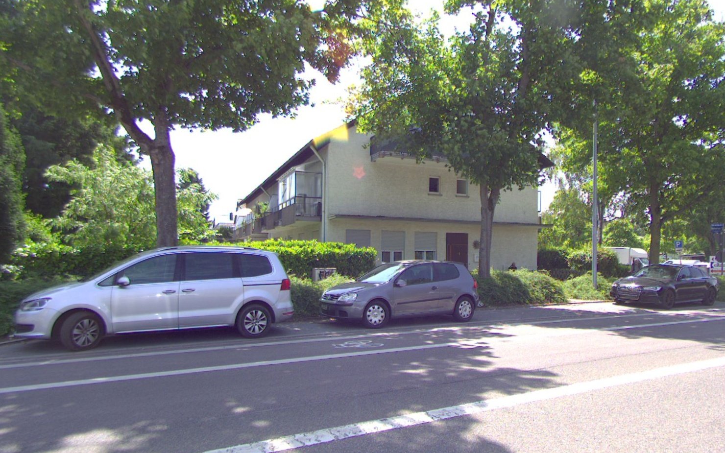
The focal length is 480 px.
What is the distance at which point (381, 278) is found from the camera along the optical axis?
35.5ft

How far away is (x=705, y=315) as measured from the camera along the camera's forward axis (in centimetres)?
1231

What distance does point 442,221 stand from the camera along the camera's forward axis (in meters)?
24.5

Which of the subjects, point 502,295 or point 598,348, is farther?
point 502,295

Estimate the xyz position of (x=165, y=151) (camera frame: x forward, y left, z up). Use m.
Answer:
(11.69, 4.68, 1.72)

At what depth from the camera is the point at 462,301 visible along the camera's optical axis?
11.9 m

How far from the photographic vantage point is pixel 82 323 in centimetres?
799

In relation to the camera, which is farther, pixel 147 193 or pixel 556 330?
pixel 147 193

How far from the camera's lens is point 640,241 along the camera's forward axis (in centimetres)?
5920

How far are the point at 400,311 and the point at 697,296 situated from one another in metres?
13.3

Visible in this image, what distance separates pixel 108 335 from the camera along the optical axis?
890 cm

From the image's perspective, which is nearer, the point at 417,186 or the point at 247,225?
the point at 417,186

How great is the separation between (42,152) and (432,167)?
751 inches

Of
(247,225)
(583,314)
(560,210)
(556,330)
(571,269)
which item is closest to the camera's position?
(556,330)

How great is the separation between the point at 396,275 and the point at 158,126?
6604 mm

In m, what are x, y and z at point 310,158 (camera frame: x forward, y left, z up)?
(23.60, 2.53, 3.12)

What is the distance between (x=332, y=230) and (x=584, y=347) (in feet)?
51.4

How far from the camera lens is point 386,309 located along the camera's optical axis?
10.7 m

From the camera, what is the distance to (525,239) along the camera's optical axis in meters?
26.3

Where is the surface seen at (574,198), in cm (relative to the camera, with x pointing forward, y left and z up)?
(3195, -1414, 176)

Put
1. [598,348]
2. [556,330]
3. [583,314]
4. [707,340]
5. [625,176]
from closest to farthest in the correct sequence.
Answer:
[598,348]
[707,340]
[556,330]
[583,314]
[625,176]

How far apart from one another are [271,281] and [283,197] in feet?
58.2

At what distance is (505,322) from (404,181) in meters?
13.4
